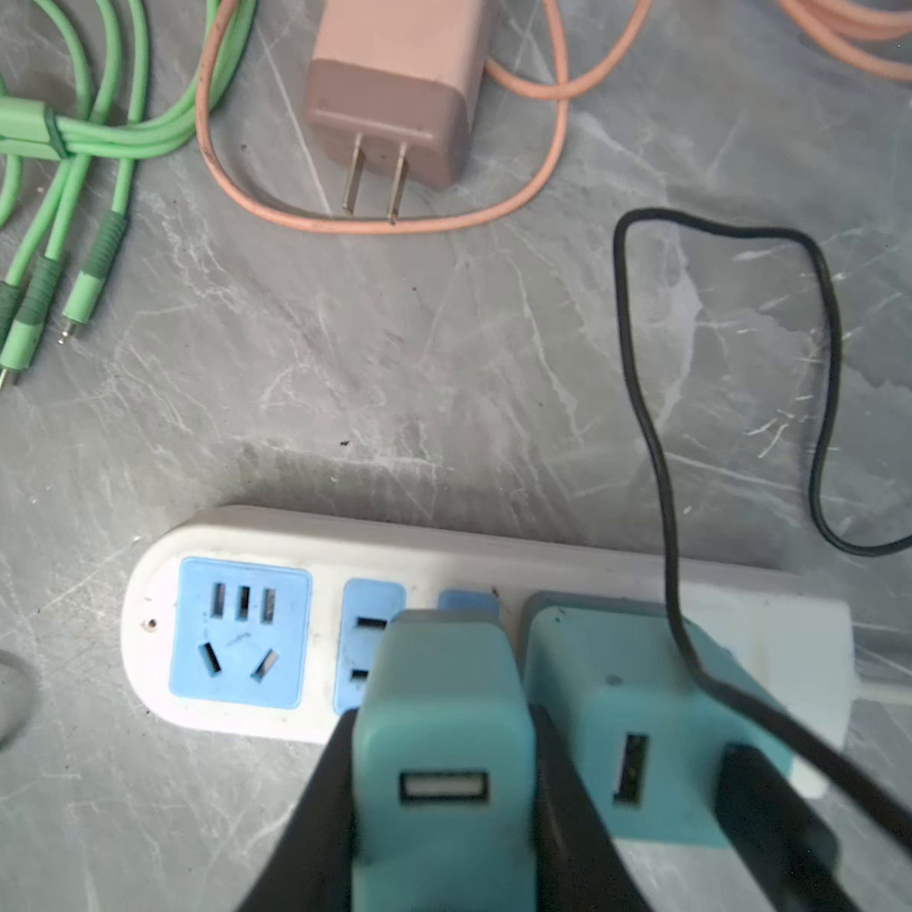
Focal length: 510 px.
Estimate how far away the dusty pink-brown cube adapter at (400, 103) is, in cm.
12.9
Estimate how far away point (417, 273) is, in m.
0.157
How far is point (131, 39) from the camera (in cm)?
15.4
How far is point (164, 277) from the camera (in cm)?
15.6
